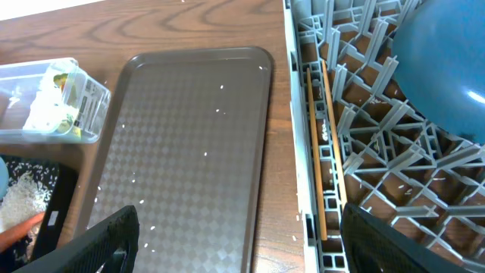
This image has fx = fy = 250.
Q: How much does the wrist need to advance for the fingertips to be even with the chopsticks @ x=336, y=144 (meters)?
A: Around 0.219 m to go.
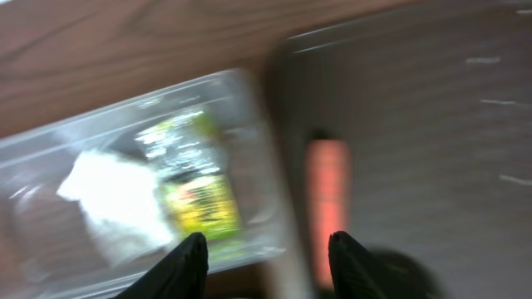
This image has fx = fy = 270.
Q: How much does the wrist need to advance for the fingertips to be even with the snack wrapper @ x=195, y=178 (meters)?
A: Around 0.135 m to go.
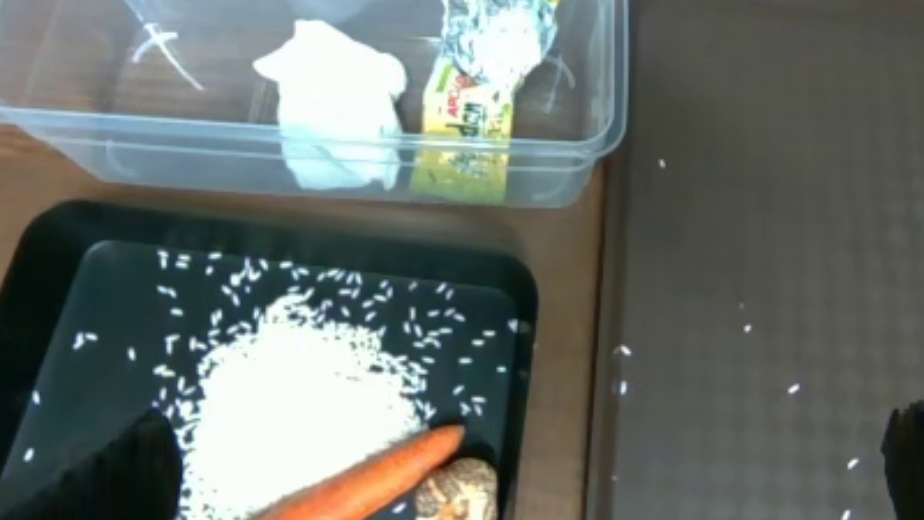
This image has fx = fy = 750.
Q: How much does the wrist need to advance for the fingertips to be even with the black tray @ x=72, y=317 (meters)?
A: Around 0.257 m to go.
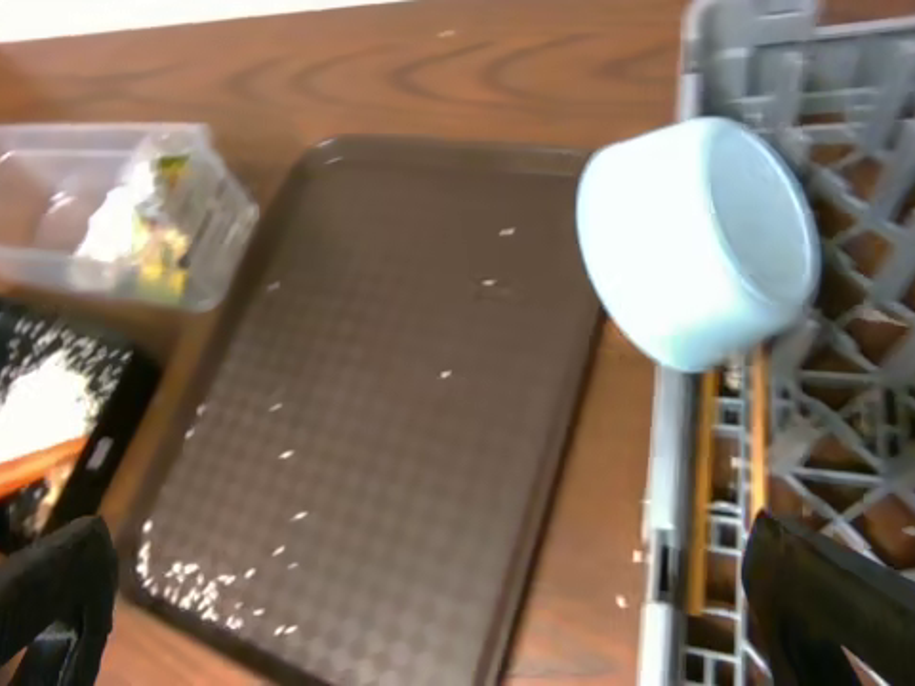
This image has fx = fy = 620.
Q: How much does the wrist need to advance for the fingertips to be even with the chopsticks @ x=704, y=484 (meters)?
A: Around 0.199 m to go.
